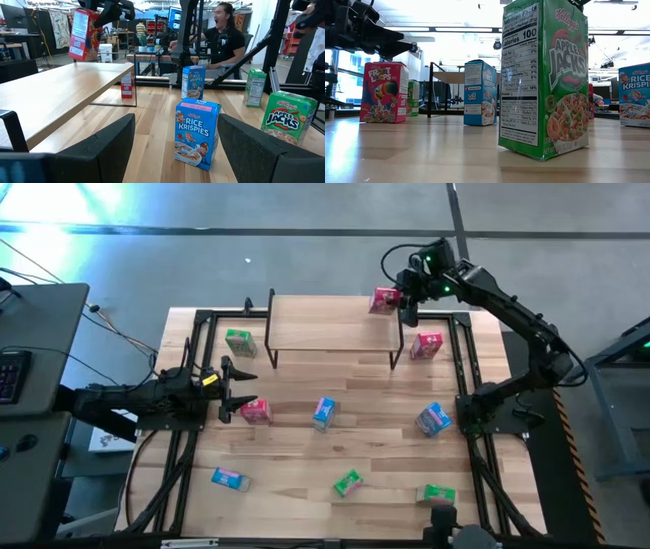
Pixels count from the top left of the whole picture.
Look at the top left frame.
> Give me the in-plane correction for aiming the gripper at the blue box at (197, 133).
The offset is 5.0 centimetres right and 11.2 centimetres down.
> If the hand keeps moving straight where it points, how far until the fingertips are level with the blue box at (197, 133)?
Approximately 15.3 centimetres.
